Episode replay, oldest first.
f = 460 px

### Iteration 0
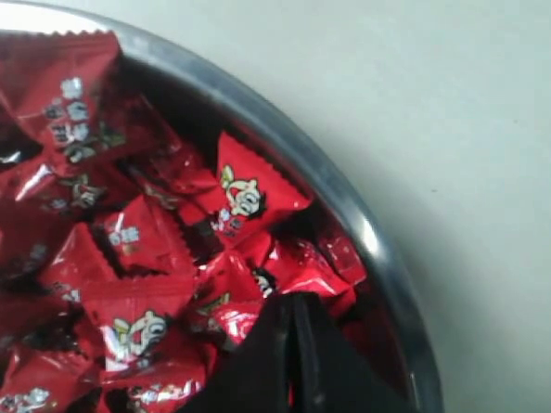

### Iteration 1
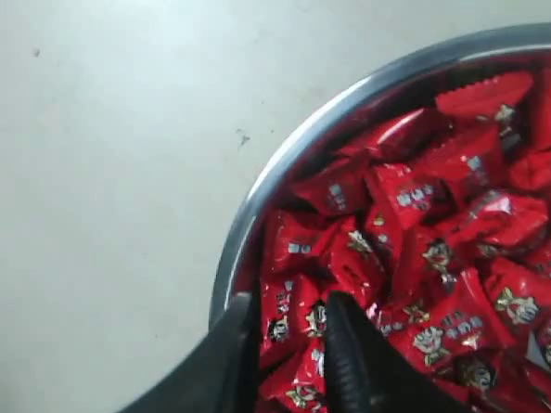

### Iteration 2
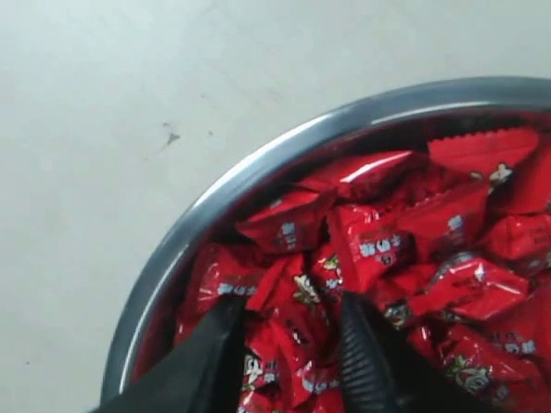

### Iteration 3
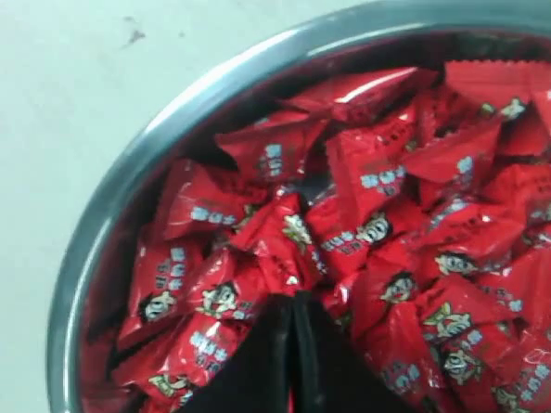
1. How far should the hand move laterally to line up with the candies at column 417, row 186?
right 3.8 centimeters
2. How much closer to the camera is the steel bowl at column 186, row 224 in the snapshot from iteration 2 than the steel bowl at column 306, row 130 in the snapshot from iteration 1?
3.3 centimeters
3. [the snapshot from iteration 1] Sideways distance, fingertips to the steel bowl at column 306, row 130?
right 0.6 centimeters
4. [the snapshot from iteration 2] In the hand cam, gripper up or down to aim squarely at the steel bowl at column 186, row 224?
up
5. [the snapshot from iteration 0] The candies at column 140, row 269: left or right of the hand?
left
